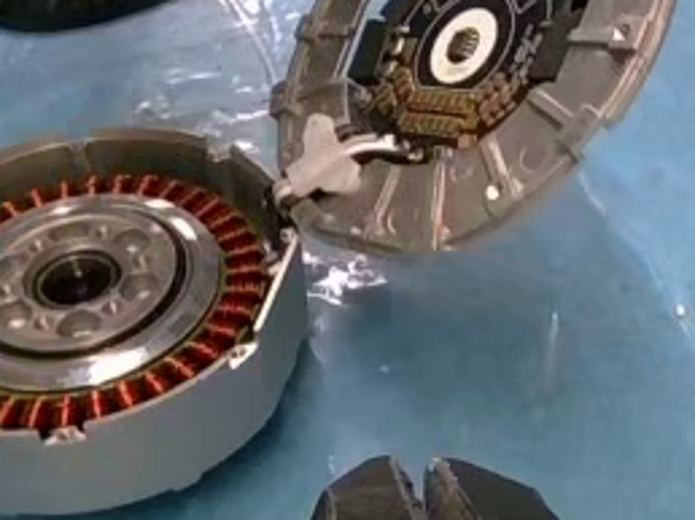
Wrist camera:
Prompt: please estimate depth for the surface at x=480, y=184
A rough figure will do.
Response: 20 cm from the camera.

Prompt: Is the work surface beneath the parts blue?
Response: Yes, it is blue.

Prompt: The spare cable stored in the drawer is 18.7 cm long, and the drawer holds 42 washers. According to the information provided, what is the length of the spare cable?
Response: 18.7 cm.

Prompt: Tell me if the motor housing @ x=76, y=340 is beyond 37 cm from the camera. Reply YES or NO.
Response: NO

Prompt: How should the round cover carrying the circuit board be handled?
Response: It should be held by its outer rim, without touching the electronics or pulling on the attached wiring.

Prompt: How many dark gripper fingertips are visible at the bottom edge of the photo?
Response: Two fingertips.

